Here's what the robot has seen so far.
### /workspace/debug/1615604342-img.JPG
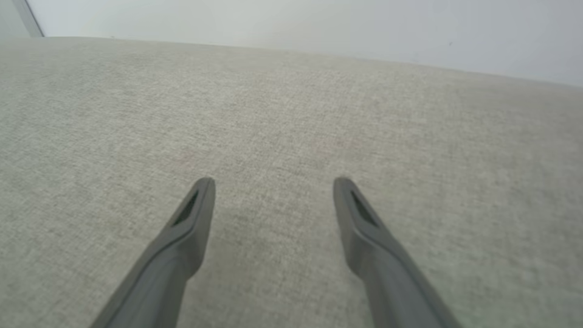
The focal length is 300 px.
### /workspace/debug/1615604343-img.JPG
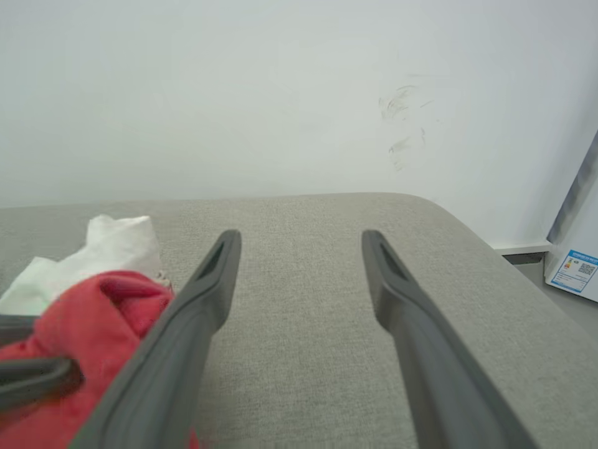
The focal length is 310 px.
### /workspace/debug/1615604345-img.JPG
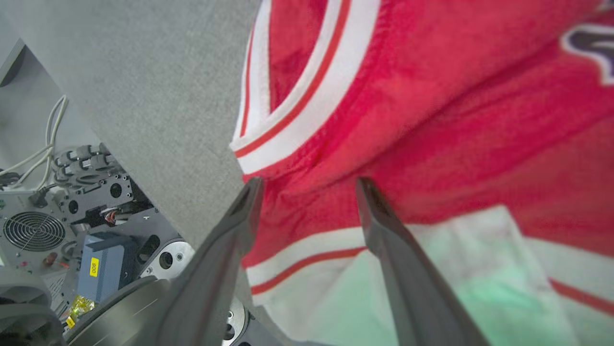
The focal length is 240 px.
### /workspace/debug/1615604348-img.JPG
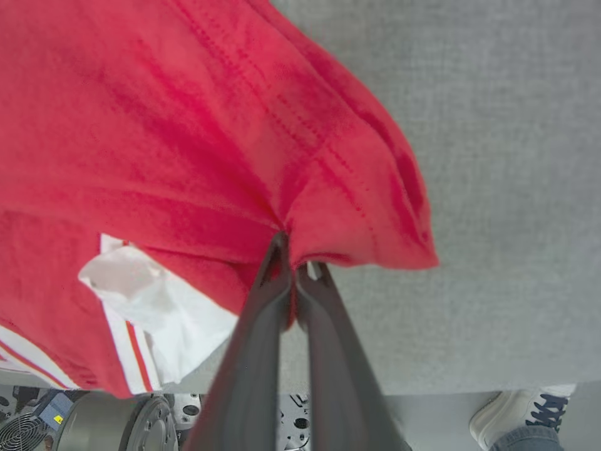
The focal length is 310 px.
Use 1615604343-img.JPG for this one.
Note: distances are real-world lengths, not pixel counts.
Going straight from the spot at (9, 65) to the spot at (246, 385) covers 26in.
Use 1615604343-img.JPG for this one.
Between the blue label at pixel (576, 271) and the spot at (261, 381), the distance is 39in.
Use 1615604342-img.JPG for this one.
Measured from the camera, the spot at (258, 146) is 6in away.
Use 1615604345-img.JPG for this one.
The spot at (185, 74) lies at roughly 5in from the camera.
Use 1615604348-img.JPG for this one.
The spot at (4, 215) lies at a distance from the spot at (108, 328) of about 3in.
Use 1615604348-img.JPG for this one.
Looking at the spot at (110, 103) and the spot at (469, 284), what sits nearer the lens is the spot at (110, 103).
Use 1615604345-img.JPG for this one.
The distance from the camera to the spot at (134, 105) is 6in.
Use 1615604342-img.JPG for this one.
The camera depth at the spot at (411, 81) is 9in.
